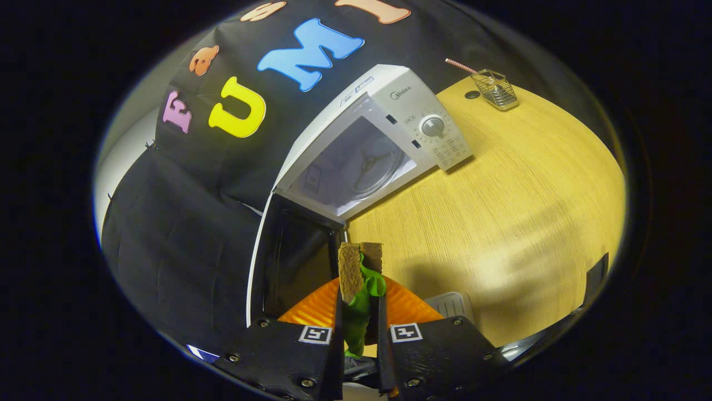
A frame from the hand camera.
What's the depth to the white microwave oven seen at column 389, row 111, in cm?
23.5 cm
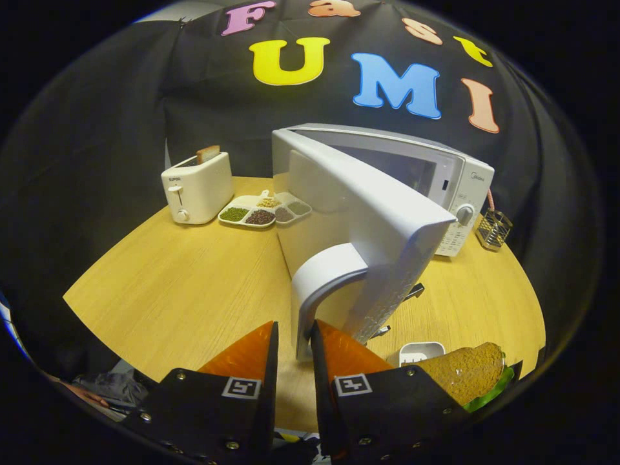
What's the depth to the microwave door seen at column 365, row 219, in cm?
10.6 cm
